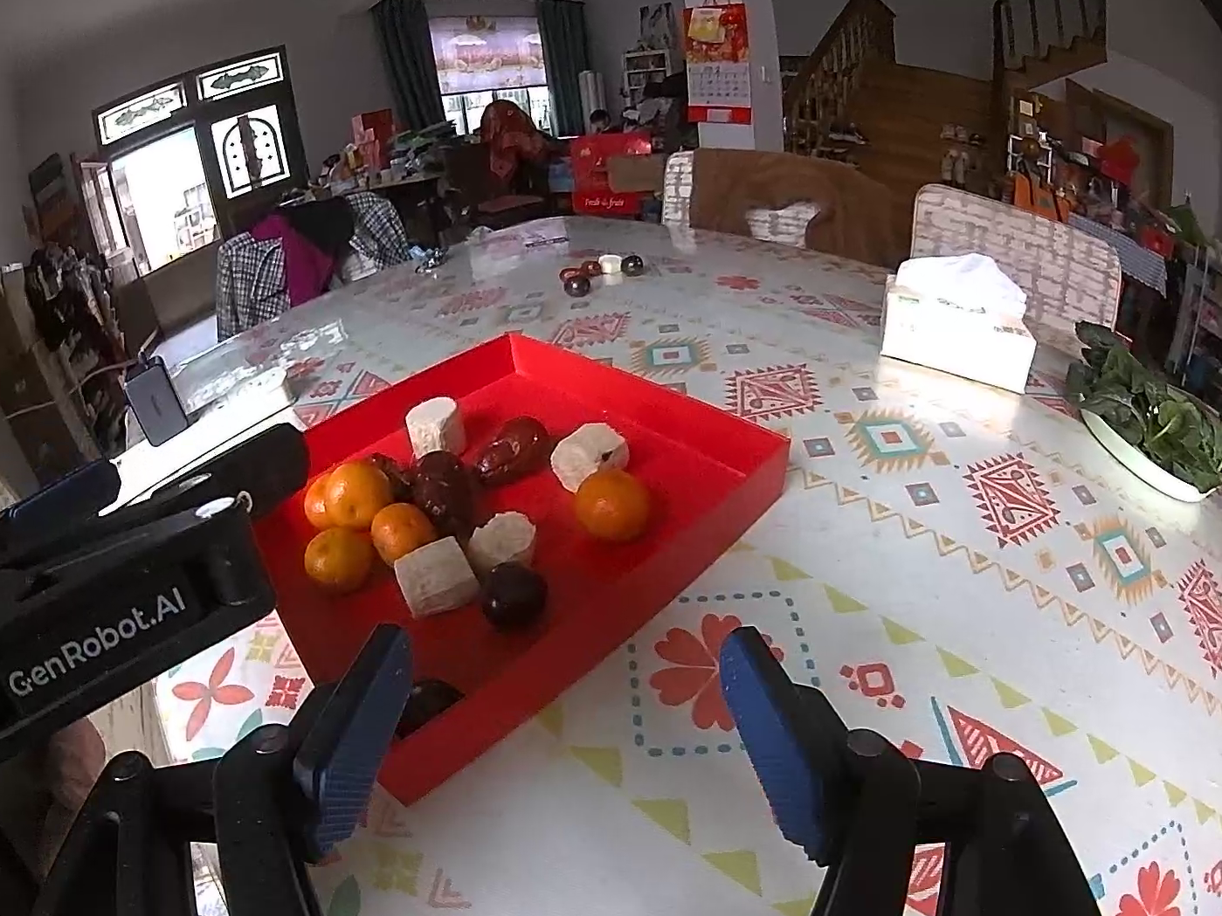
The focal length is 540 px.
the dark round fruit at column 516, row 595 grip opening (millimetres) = 26
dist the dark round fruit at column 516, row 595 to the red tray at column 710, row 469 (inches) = 5.4
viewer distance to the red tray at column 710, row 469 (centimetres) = 28.7
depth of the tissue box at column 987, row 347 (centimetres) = 31.8
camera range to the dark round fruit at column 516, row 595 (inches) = 8.3
